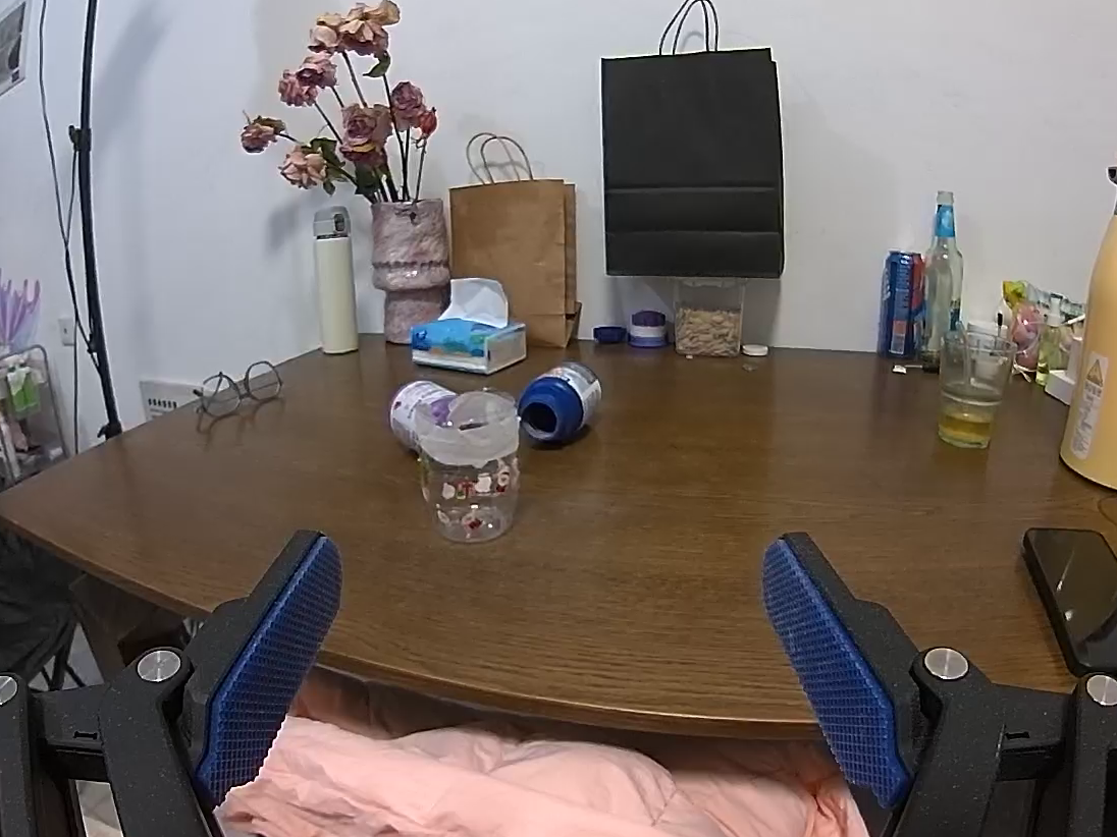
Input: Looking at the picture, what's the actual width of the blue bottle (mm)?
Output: 63 mm
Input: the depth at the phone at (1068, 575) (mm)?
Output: 279 mm
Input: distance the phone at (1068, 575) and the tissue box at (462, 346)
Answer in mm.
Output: 732 mm
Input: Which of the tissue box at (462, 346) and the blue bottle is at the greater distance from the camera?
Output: The tissue box
